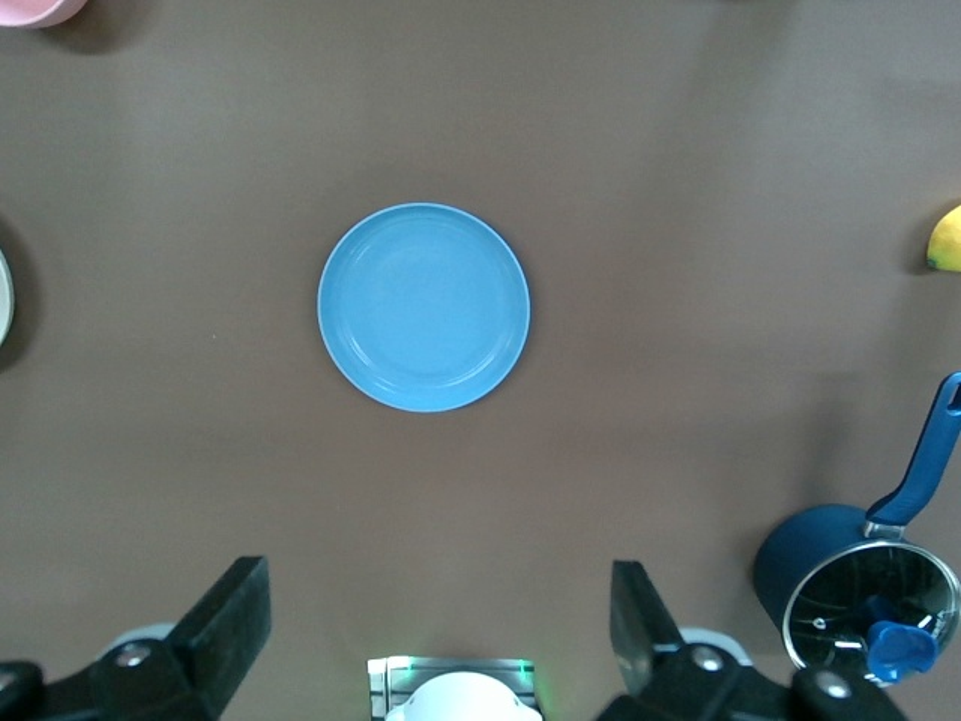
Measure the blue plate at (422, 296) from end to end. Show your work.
Physical span ≈ 20.2 cm
Opposite edges: (319, 307), (529, 307)
Apparent span = 529 - 319 = 210 px
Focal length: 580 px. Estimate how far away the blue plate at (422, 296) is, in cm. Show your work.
Distance = focal length · physical span / apparent span = 580 · 20.2 / 210 = 55.8 cm
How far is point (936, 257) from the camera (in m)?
0.55
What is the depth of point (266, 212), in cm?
54.7
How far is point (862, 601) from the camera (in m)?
0.59
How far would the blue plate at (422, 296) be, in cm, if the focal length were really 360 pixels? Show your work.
Distance = focal length · physical span / apparent span = 360 · 20.2 / 210 = 34.6 cm
